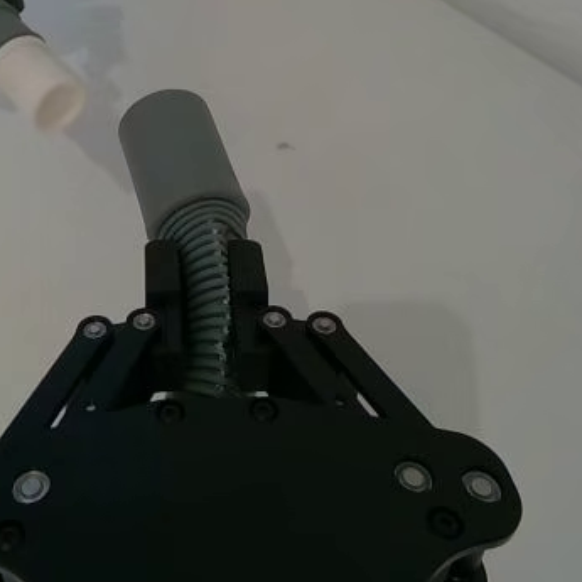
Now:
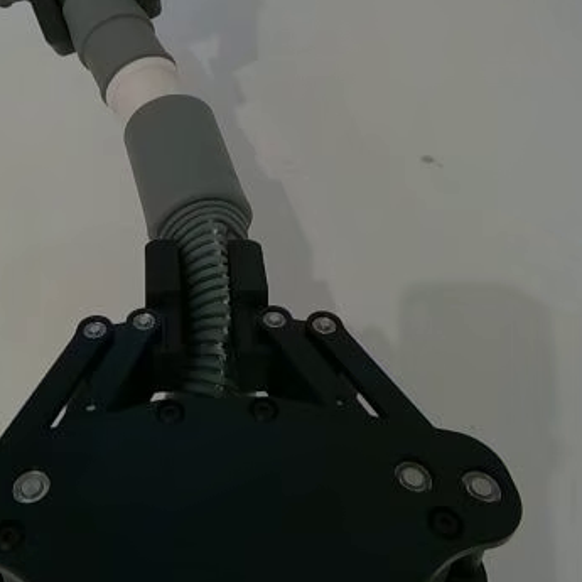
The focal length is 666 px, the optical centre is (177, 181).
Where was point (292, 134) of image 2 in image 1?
hidden
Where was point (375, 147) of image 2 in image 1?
[240, 126]
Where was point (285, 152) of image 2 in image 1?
hidden
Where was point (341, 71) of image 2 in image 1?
[202, 64]
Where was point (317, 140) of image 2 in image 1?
hidden
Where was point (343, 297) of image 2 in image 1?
hidden
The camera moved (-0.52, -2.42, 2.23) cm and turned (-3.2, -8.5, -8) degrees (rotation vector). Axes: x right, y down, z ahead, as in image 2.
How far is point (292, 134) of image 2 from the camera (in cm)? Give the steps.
Match in image 1: hidden, so can't triangulate
Depth ≈ 33.3 cm
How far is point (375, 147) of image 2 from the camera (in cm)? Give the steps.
Match in image 1: (240, 126)
Lens distortion: small
Without the rotation = (240, 126) rotated by (3.2, 8.5, 8) degrees = (352, 103)
Disparity in y = 103 − 147 = -44 px
Pixels from centre = 103 − 181 = -78 px
Depth = (focal length × move down − pixels from centre × move ahead) / disparity = (666 × (-2.42) − (-78) × 2.23) / (-44) = (-1611.72 − (-173.94)) / (-44) = -1437.78 / (-44) = 32.7 cm
